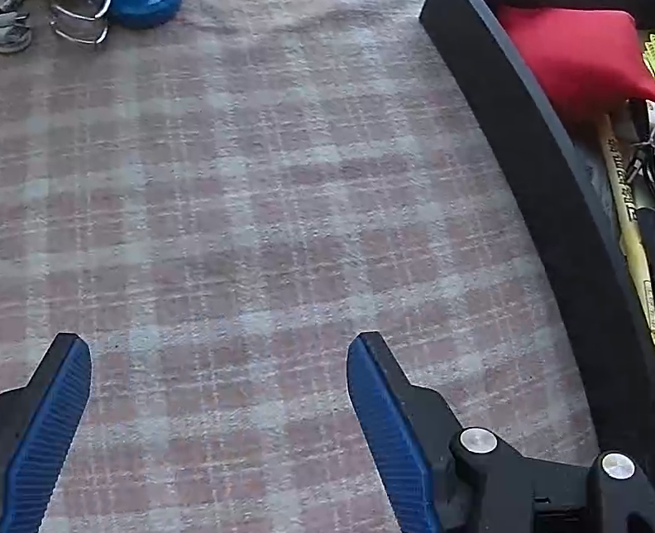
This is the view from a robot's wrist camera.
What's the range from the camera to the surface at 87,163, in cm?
22 cm, roughly.

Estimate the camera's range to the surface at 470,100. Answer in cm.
Roughly 29 cm.

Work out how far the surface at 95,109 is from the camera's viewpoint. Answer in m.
Approximately 0.23 m.

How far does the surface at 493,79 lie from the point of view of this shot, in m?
I'd estimate 0.26 m.

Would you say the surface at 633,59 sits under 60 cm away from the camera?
Yes

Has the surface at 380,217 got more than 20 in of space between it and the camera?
No

